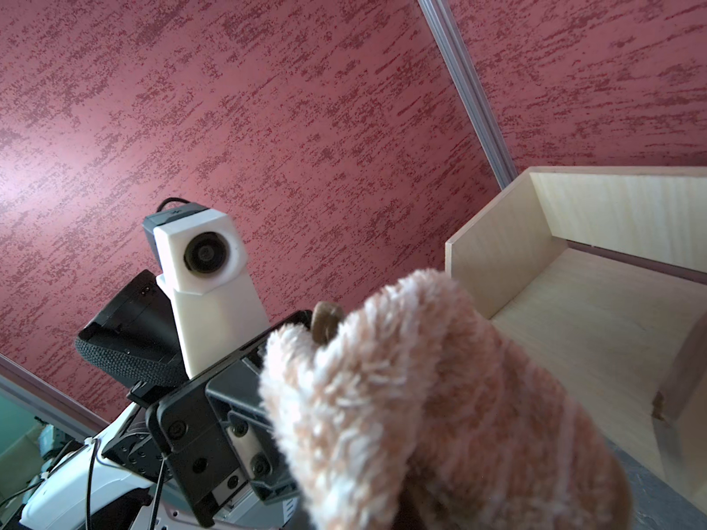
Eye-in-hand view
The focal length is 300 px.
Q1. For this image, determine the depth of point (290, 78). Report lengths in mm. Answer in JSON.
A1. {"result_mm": 555}

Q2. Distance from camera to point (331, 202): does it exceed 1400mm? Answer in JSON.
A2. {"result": false}

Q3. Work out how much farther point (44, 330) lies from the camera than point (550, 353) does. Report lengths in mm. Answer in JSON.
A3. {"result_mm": 259}

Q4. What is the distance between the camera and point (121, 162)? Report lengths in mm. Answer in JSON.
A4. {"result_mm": 516}

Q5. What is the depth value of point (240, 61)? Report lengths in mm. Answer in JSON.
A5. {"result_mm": 525}

